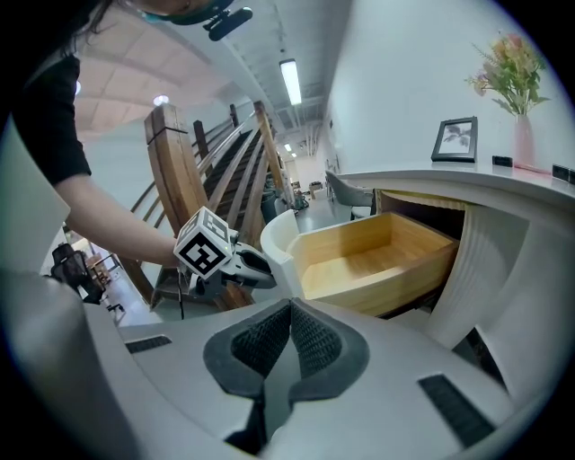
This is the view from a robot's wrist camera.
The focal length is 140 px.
In the comparison between the surface at x=199, y=151 and the surface at x=193, y=312, the closer to the camera is the surface at x=193, y=312.
In the comparison between the surface at x=340, y=156 and the surface at x=354, y=124, the closer to the camera is the surface at x=354, y=124.
In the comparison between the surface at x=186, y=207 and the surface at x=415, y=233, the closer to the camera is the surface at x=415, y=233.
The image puts the surface at x=176, y=246 at a depth of 7 in.
The estimated distance from the surface at x=193, y=312 to the surface at x=354, y=124 is 108 in.
The straight-line distance between the surface at x=340, y=156 and the surface at x=176, y=246 is 119 in.
